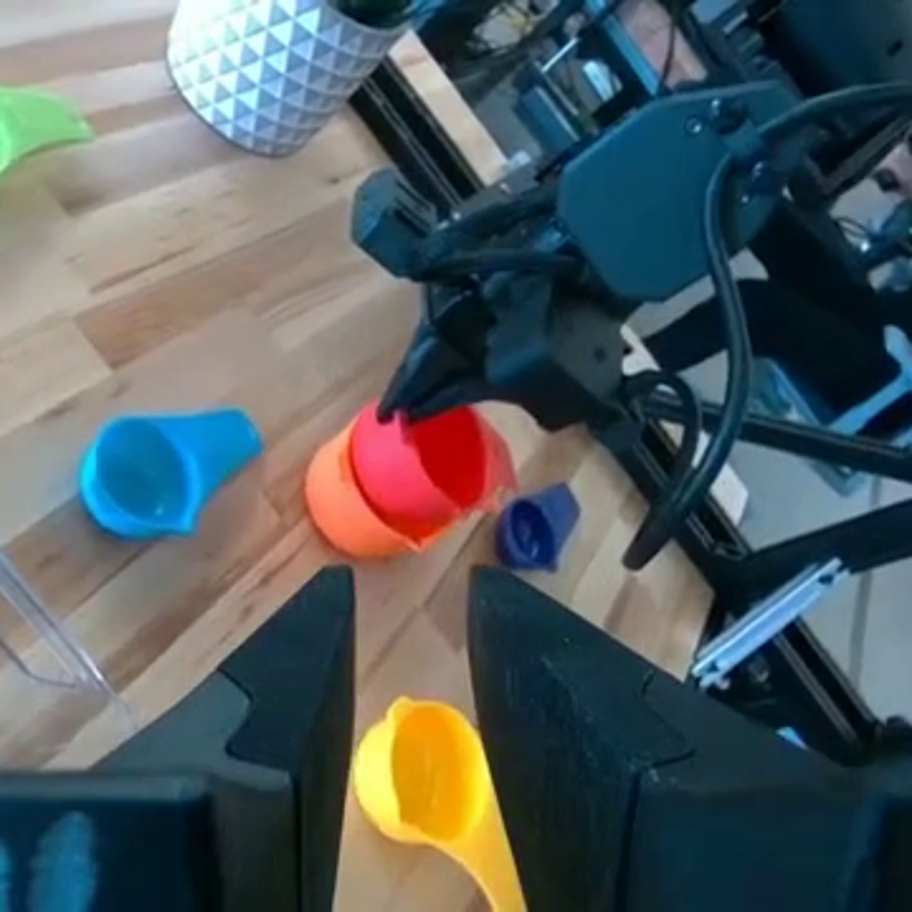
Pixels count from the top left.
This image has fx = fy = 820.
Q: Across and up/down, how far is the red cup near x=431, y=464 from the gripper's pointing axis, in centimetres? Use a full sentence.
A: The in-plane displacement from the gripper axis to the red cup near x=431, y=464 amounts to 3.7 cm to the right and 10.2 cm down.
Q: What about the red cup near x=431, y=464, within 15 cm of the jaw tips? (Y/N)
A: N
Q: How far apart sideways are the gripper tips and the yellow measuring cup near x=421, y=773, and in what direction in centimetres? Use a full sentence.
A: To line the gripper up with the yellow measuring cup near x=421, y=773, it needs to move 3.1 cm to the right.
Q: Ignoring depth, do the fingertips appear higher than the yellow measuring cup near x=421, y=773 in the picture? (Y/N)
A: Y.
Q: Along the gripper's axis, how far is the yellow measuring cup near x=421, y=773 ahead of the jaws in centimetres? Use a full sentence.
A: The forward offset of the yellow measuring cup near x=421, y=773 from the gripper's fingertips along the gripper's axis is 26.8 cm.
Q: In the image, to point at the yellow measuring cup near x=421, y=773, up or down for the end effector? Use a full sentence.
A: Seen from the hand camera, aiming at the yellow measuring cup near x=421, y=773 calls for a shift down.
